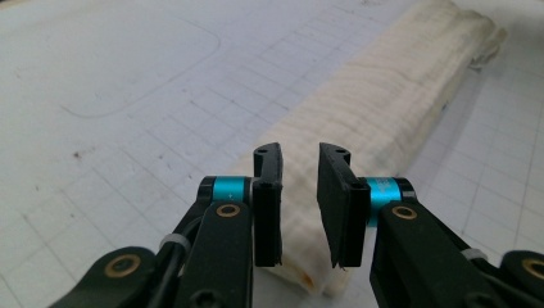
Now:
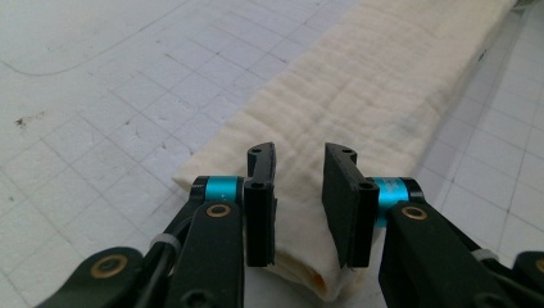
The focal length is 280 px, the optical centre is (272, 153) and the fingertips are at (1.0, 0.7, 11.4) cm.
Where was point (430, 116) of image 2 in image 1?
[396, 152]
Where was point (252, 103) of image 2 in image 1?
[260, 141]
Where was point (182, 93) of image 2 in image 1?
[204, 133]
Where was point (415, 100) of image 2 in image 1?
[387, 138]
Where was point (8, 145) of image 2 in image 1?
[68, 173]
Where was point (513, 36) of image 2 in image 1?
[474, 90]
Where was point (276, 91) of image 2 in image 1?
[280, 130]
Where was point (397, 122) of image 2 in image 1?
[373, 153]
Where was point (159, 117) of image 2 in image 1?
[186, 153]
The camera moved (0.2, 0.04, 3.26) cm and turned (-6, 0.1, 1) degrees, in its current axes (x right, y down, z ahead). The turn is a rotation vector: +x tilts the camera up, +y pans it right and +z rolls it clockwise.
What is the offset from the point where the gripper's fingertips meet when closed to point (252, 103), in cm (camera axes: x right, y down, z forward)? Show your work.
In image 1: (260, 141)
Lens distortion: small
Without the rotation = (260, 141) rotated by (6, -0.1, -1) degrees = (259, 112)
Shift in y = 112 - 103 = 9 px, too small to triangulate
Depth by eye ~ 12.7 cm
Right of the camera = (x - centre x) * depth / focal length = (252 - 272) * 12.7 / 280 = -0.9 cm
Down from the camera = (y - centre y) * depth / focal length = (103 - 153) * 12.7 / 280 = -2.3 cm
From the fingertips = (right, down, depth) - fingertips = (-0.9, -2.3, 12.7) - (1.0, 0.7, 11.4) = (-1.9, -3.0, 1.3) cm
Between the fingers? no
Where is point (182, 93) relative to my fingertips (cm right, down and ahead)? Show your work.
In image 1: (204, 133)
Lens distortion: small
Without the rotation = (204, 133) rotated by (6, -0.1, -1) degrees = (202, 104)
Shift in x = 202 - 182 = 20 px
Pixels from centre = 202 - 272 = -70 px
Depth = (focal length * move right - pixels from centre * move ahead) / shift = (280 * 0.2 - (-70) * 3.26) / 20 = (56 - (-228.2)) / 20 = 284.2 / 20 = 14.2 cm
Right of the camera = (x - centre x) * depth / focal length = (182 - 272) * 14.2 / 280 = -4.6 cm
Down from the camera = (y - centre y) * depth / focal length = (93 - 153) * 14.2 / 280 = -3.0 cm
From the fingertips = (right, down, depth) - fingertips = (-4.6, -3.0, 14.2) - (1.0, 0.7, 11.4) = (-5.6, -3.7, 2.8) cm
Between the fingers? no
